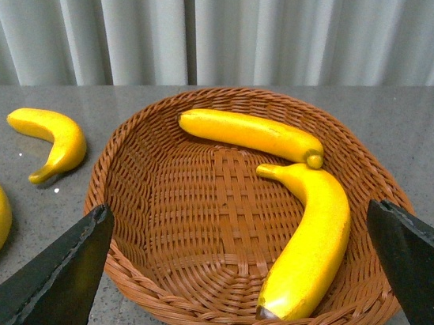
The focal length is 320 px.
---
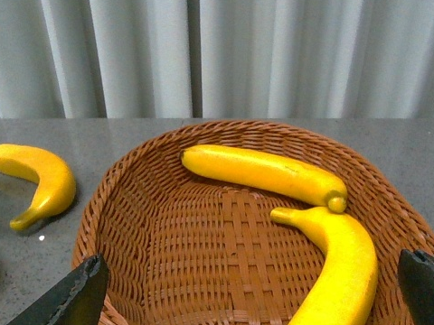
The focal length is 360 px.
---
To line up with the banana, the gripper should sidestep left.
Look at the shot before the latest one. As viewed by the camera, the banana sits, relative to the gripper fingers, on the left.
